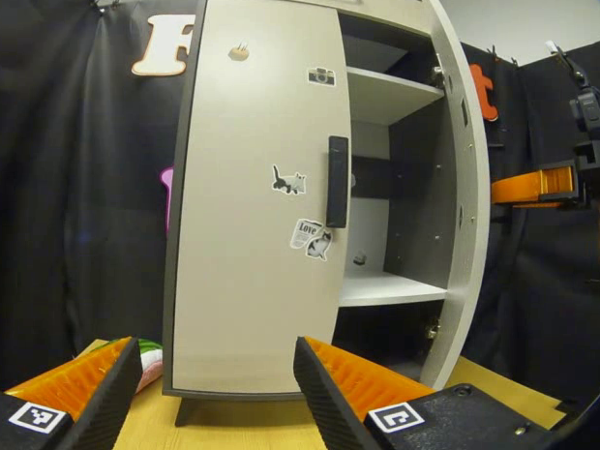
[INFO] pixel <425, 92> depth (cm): 56.0
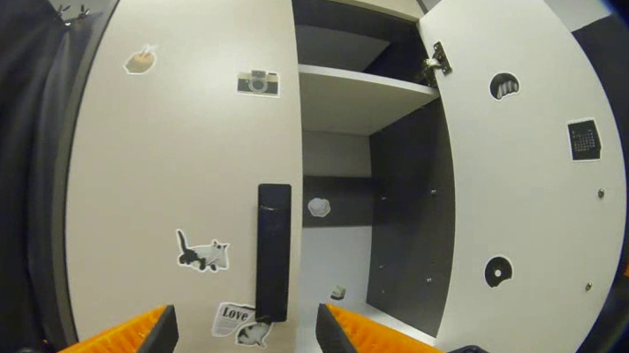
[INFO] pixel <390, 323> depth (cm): 47.0
